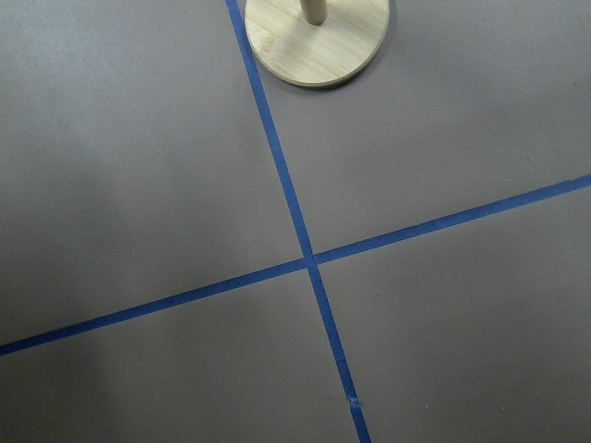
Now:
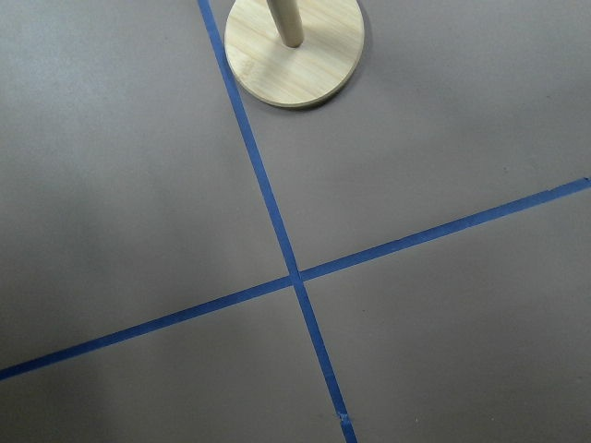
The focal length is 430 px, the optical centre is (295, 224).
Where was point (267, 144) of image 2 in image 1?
[285, 124]
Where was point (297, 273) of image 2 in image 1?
[312, 256]
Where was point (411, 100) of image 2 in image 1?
[434, 83]
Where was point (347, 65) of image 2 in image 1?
[370, 45]
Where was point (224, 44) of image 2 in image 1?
[245, 20]
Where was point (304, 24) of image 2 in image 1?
[327, 1]
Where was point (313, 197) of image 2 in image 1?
[330, 180]
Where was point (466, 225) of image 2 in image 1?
[486, 213]
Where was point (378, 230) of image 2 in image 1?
[395, 215]
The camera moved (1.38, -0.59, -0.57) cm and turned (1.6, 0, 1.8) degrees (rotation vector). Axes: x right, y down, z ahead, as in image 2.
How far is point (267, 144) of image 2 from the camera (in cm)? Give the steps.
In image 1: (285, 124)
Lens distortion: small
With the camera's turn undone = (285, 124) rotated by (-1.6, 0, -1.8) degrees = (282, 137)
Disparity in x = 282 − 267 = 15 px
Pixels from centre = 282 − 295 = -13 px
Depth = (focal length × move right − pixels from centre × move ahead) ÷ disparity = (430 × 1.38 − (-13) × (-0.57)) ÷ 15 = (593.4 − 7.41) ÷ 15 = 585.99 ÷ 15 = 39.1 cm
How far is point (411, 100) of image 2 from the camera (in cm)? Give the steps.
In image 1: (434, 83)
Lens distortion: small
With the camera's turn undone = (434, 83) rotated by (-1.6, 0, -1.8) degrees = (429, 92)
Disparity in x = 429 − 411 = 18 px
Pixels from centre = 429 − 295 = 134 px
Depth = (focal length × move right − pixels from centre × move ahead) ÷ disparity = (430 × 1.38 − 134 × (-0.57)) ÷ 18 = (593.4 − (-76.38)) ÷ 18 = 669.78 ÷ 18 = 37.2 cm
